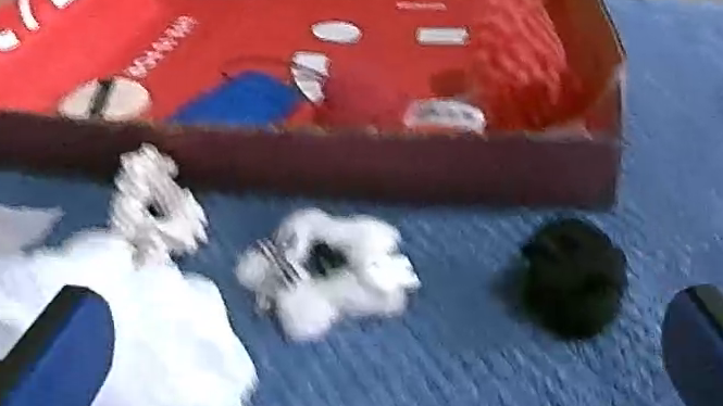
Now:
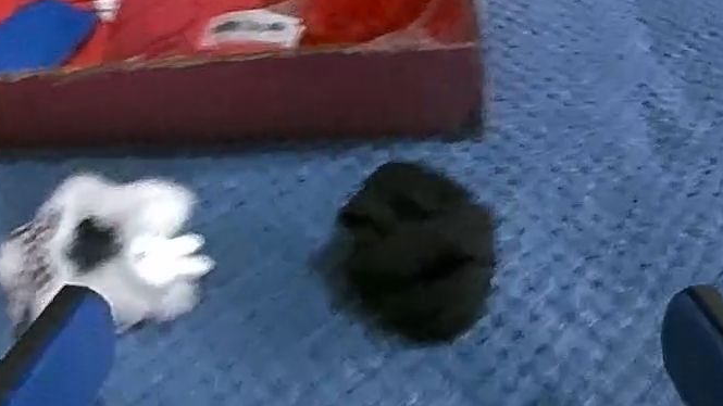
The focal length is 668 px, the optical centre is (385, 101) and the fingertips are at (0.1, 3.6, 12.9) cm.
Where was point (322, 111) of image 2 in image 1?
[502, 180]
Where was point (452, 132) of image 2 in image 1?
[592, 206]
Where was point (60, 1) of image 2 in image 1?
[264, 75]
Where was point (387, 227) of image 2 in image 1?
[556, 256]
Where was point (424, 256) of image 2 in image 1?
[581, 277]
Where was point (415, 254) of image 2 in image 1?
[575, 275]
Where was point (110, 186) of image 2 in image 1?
[334, 219]
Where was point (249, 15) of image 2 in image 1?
[442, 104]
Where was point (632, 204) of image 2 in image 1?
[718, 264]
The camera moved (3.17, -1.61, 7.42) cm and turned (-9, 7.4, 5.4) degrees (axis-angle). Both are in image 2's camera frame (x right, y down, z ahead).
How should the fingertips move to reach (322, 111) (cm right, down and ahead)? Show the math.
Same point in image 1: (502, 180)
Lens distortion: small
Corrected for the turn = (502, 180) rotated by (9, -7.4, -5.4) degrees = (416, 67)
Parallax in x = 416 - 322 = 94 px
Pixels from centre = 416 - 385 = 31 px
Depth = (focal length * move right - pixels from centre * move ahead) / parallax = (668 * 3.17 - 31 * 7.42) / 94 = (2117.56 - 230.02) / 94 = 1887.54 / 94 = 20.1 cm
Right of the camera = (x - centre x) * depth / focal length = (322 - 385) * 20.1 / 668 = -1.9 cm
Down from the camera = (y - centre y) * depth / focal length = (111 - 101) * 20.1 / 668 = 0.3 cm
From the fingertips = (right, down, depth) - fingertips = (-1.9, 0.3, 20.1) - (0.1, 3.6, 12.9) = (-2.0, -3.3, 7.2) cm
If I closed now, would that point be between the fingertips? no
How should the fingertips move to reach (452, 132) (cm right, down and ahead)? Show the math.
Same point in image 1: (592, 206)
Lens distortion: too large to triangulate
Depth ~ 21.5 cm
Right of the camera = (x - centre x) * depth / focal length = (452 - 385) * 21.5 / 668 = 2.2 cm
Down from the camera = (y - centre y) * depth / focal length = (132 - 101) * 21.5 / 668 = 1.0 cm
From the fingertips = (right, down, depth) - fingertips = (2.2, 1.0, 21.5) - (0.1, 3.6, 12.9) = (2.1, -2.6, 8.6) cm
If I closed now, would that point be between the fingertips? no
